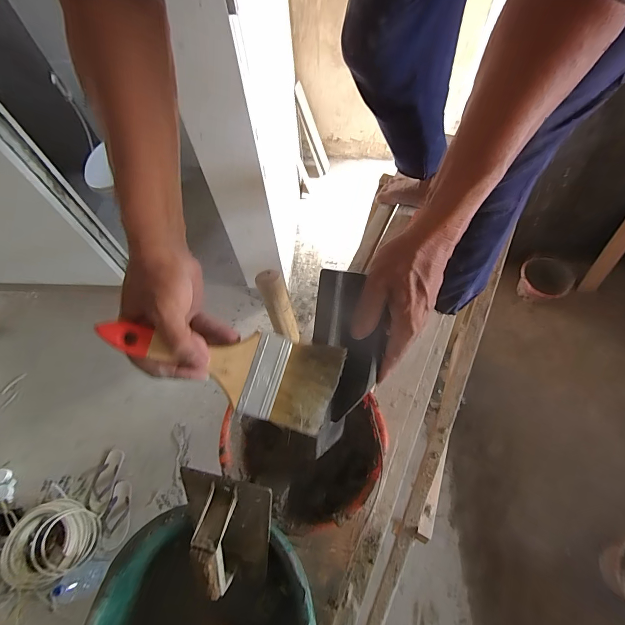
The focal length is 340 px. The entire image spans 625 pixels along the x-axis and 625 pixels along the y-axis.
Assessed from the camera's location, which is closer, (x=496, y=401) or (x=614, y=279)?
(x=496, y=401)

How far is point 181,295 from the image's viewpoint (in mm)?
278

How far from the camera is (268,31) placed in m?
1.764

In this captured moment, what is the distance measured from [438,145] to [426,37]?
0.636ft

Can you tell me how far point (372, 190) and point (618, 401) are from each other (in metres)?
1.870

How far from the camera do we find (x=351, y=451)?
503mm

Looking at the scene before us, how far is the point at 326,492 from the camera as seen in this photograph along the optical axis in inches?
18.48

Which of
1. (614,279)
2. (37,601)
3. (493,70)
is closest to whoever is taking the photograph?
(493,70)

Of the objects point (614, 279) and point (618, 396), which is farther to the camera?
point (614, 279)

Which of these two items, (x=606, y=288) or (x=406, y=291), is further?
(x=606, y=288)

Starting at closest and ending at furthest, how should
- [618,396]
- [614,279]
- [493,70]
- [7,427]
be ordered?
[493,70]
[7,427]
[618,396]
[614,279]

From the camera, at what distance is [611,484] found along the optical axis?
1368 millimetres

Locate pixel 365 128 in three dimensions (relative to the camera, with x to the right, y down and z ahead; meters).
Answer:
(0.373, -1.296, 2.364)

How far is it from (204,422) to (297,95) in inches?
77.81

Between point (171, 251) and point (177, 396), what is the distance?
141.2 cm

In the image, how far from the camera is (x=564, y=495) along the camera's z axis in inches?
54.10

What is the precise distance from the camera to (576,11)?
223 mm

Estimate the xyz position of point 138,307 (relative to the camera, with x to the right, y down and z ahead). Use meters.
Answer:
(-0.140, -0.004, 0.271)

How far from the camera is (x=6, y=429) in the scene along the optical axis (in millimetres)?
1392

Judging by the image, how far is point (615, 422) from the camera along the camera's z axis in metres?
1.525

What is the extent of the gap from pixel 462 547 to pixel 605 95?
155.6cm

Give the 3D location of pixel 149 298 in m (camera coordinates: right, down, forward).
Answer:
(-0.130, -0.011, 0.268)

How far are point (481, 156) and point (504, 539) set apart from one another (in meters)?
1.594
